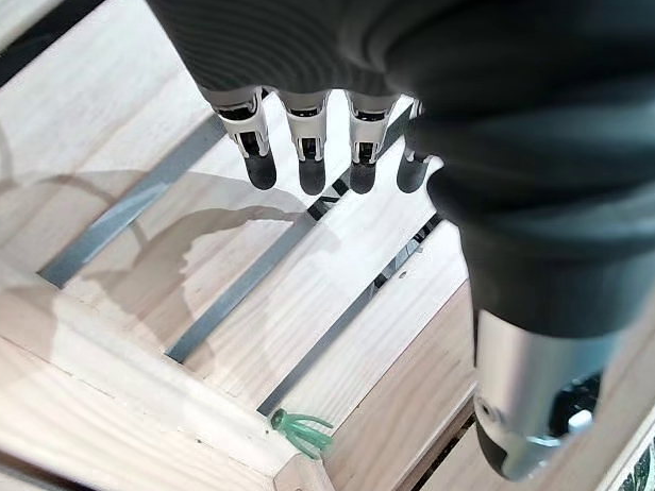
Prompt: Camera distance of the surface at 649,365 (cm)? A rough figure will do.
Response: Estimated at 15 centimeters.

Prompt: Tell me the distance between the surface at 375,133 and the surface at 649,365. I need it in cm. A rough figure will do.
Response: 17 centimeters

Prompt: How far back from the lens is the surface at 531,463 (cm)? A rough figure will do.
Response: Somewhere near 7 centimeters.

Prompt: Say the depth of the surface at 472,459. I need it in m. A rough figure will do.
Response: The camera is 0.18 meters from the surface at 472,459.

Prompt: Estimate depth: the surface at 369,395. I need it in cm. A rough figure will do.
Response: About 24 centimeters.

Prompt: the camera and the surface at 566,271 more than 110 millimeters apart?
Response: No

